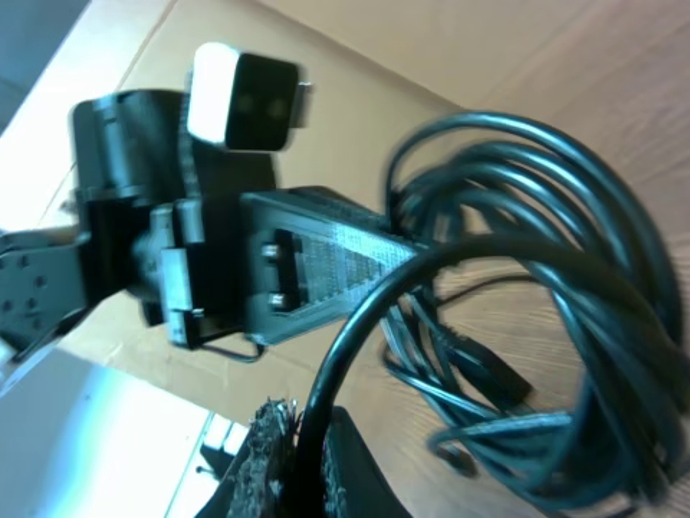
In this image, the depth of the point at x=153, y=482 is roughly 324.3cm.
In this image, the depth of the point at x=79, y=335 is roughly 82.8cm.
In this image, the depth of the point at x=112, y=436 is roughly 322.9cm.
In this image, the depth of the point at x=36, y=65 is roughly 264.1cm.
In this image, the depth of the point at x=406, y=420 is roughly 61.7cm.
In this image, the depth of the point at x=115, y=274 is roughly 26.8cm.
